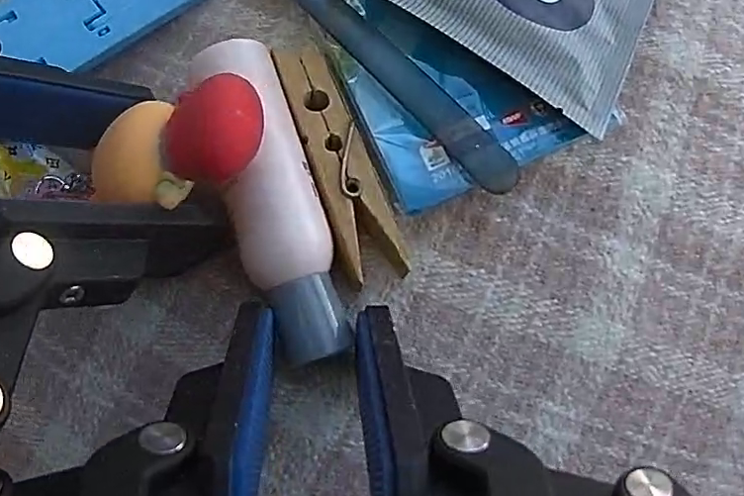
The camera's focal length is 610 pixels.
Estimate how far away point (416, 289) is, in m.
0.131
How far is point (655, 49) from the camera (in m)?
0.142
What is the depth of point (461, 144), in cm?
13.0
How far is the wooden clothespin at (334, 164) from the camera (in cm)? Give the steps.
True size ≈ 1.3 cm
Opposite edges: (310, 172), (368, 153)
Size in the image = √((368 − 310)² + (172 − 153)²) = 61 px
Distance from the camera = focal length × true size ÷ size in the image = 610 × 1.3 ÷ 61 = 13.0 cm
